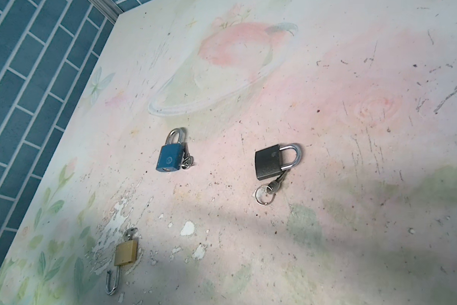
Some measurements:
Operator: How long does the black padlock at pixel <267, 160> measure from end to end (millimetres)?
Robot: 51
Operator: open gripper how much for the black padlock at pixel <267, 160> (millimetres)?
Robot: 32
Operator: Let me check the distance from the black padlock at pixel <267, 160> to the blue padlock at pixel <176, 160>. I need it in millimetres.
Robot: 143
